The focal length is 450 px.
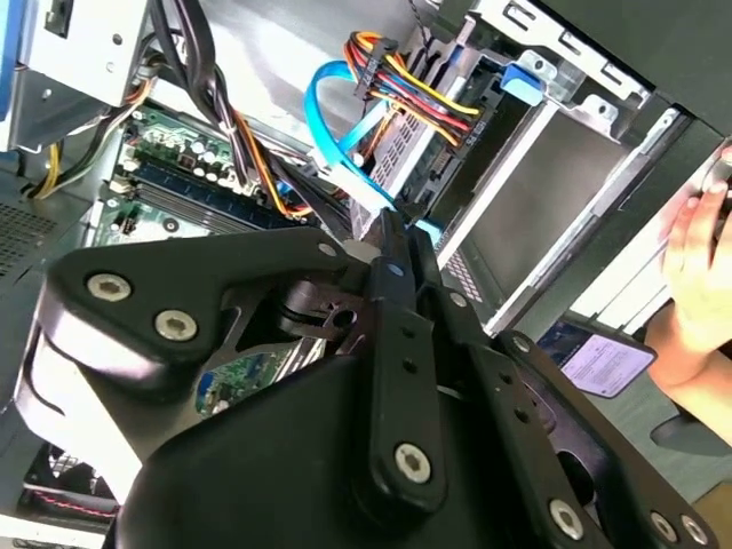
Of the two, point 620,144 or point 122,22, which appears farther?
point 620,144

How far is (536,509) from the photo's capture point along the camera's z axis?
0.213 ft

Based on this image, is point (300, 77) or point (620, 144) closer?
point (620, 144)

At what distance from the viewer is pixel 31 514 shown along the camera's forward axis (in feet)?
0.957

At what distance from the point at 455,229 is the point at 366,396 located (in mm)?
156

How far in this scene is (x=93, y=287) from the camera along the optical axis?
0.226ft

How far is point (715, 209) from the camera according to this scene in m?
0.371

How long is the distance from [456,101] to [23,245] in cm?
27.4

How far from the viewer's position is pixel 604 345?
1.552ft

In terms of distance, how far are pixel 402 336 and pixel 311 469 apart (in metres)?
0.034

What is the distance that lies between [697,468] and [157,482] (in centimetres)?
276.1

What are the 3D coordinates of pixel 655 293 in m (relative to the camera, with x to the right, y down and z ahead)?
(0.294, 0.022, 0.453)

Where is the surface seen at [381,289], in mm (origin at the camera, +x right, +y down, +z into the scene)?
(4, 4, 108)

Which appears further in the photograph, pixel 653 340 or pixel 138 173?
pixel 653 340

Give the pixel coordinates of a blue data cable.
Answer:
(320, 126)

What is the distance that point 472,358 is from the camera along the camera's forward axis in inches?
3.84

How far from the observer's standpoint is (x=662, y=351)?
0.507 metres

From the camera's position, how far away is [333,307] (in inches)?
4.41
